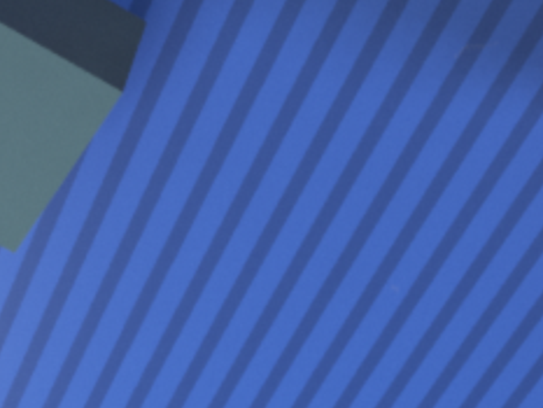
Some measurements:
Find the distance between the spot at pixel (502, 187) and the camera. 27.7 cm
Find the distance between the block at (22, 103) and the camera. 23.9 cm
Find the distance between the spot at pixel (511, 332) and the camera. 30.0 cm
